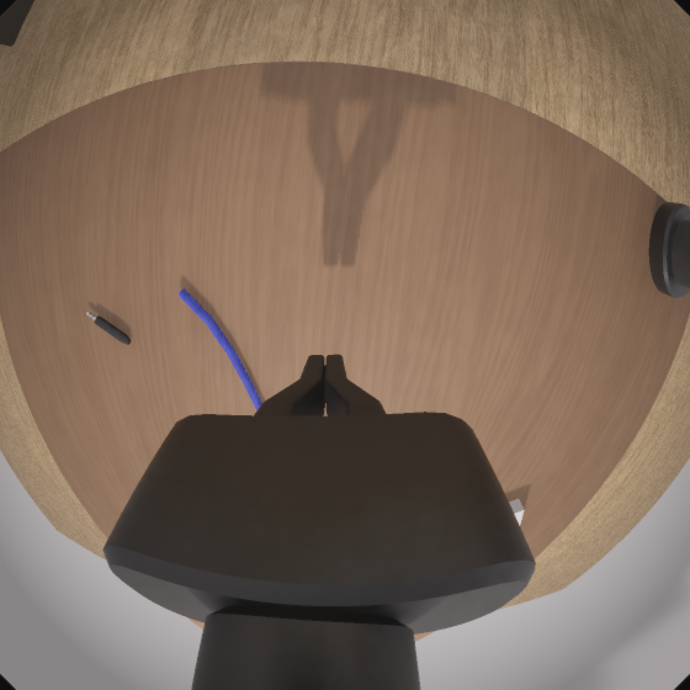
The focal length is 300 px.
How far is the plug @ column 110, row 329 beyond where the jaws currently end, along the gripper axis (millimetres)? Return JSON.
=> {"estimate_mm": 37}
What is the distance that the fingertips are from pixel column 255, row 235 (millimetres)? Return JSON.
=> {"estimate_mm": 92}
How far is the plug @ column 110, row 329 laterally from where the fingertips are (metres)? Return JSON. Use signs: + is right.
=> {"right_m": -0.174}
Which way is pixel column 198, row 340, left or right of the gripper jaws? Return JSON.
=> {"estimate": "left"}
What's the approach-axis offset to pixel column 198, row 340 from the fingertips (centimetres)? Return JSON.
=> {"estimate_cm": 4.1}
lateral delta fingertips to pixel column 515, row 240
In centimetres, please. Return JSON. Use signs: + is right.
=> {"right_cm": 12.0}
